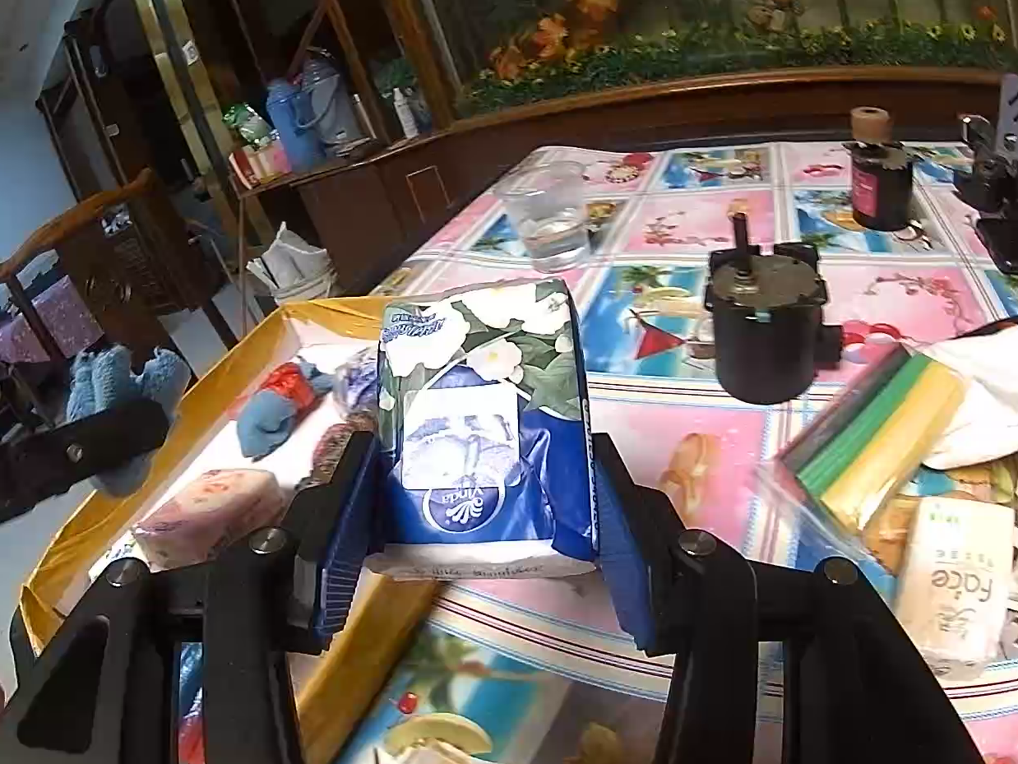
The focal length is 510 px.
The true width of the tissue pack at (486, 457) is forty-nine millimetres.
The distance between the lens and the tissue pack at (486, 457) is one hundred nine millimetres.
